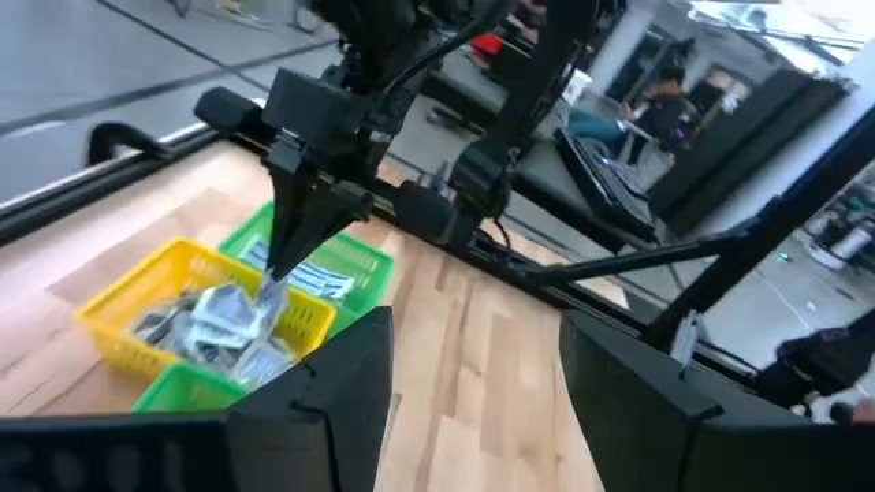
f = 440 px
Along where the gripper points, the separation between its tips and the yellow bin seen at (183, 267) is 26.3 centimeters.
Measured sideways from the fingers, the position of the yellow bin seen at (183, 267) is 23.9 centimeters left.
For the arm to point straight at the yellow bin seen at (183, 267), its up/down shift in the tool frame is 9.2 centimeters down.
